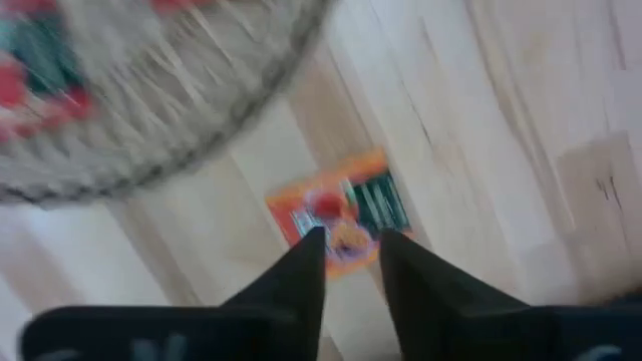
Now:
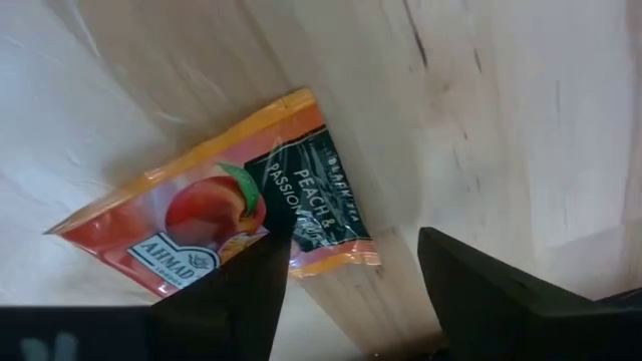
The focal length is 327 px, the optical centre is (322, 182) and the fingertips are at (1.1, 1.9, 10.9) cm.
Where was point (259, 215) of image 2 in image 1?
[355, 211]
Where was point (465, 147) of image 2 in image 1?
[453, 182]
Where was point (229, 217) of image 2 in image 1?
[339, 207]
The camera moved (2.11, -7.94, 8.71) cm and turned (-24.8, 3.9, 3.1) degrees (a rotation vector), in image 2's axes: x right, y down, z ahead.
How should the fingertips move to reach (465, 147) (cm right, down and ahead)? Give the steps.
Match in image 1: (453, 182)
Lens distortion: small
With the camera's turn undone = (453, 182) rotated by (24.8, -3.9, -3.1) degrees = (435, 25)
Disparity in y = 25 - 147 = -122 px
Pixels from centre = 25 - 182 = -157 px
Depth = (focal length × move down - pixels from centre × move ahead) / disparity = (327 × (-7.94) - (-157) × 8.71) / (-122) = (-2596.38 - (-1367.47)) / (-122) = -1228.91 / (-122) = 10.1 cm
Right of the camera = (x - centre x) × depth / focal length = (465 - 322) × 10.1 / 327 = 4.4 cm
Down from the camera = (y - centre y) × depth / focal length = (147 - 182) × 10.1 / 327 = -1.1 cm
From the fingertips = (right, down, depth) - fingertips = (4.4, -1.1, 10.1) - (1.1, 1.9, 10.9) = (3.3, -3.0, -0.8) cm
Between the fingers? no
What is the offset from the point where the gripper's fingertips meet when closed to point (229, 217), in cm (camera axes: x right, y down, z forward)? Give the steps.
Match in image 1: (339, 207)
Lens distortion: small
With the camera's turn undone = (339, 207) rotated by (24.8, -3.9, -3.1) degrees = (314, 60)
Disparity in y = 60 - 217 = -157 px
Pixels from centre = 60 - 182 = -122 px
Depth = (focal length × move down - pixels from centre × move ahead) / disparity = (327 × (-7.94) - (-122) × 8.71) / (-157) = (-2596.38 - (-1062.62)) / (-157) = -1533.76 / (-157) = 9.8 cm
Right of the camera = (x - centre x) × depth / focal length = (229 - 322) × 9.8 / 327 = -2.8 cm
Down from the camera = (y - centre y) × depth / focal length = (217 - 182) × 9.8 / 327 = 1.0 cm
From the fingertips = (right, down, depth) - fingertips = (-2.8, 1.0, 9.8) - (1.1, 1.9, 10.9) = (-3.9, -0.9, -1.1) cm
Between the fingers? maybe
